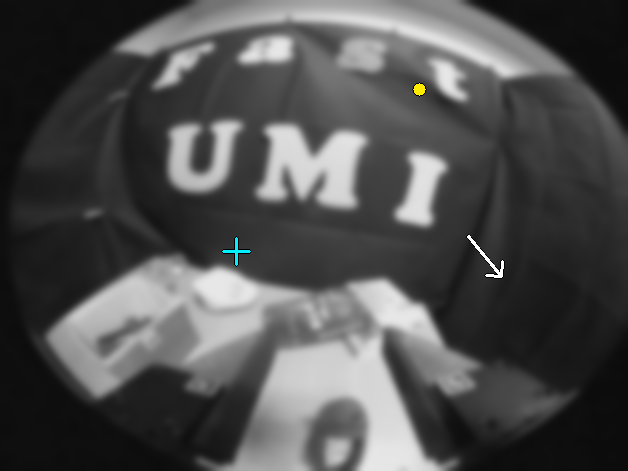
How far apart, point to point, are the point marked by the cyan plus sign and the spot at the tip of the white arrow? 1.09 m.
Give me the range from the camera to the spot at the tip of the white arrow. 0.66 m.
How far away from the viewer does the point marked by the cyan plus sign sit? 0.83 m.
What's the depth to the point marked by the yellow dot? 0.59 m.
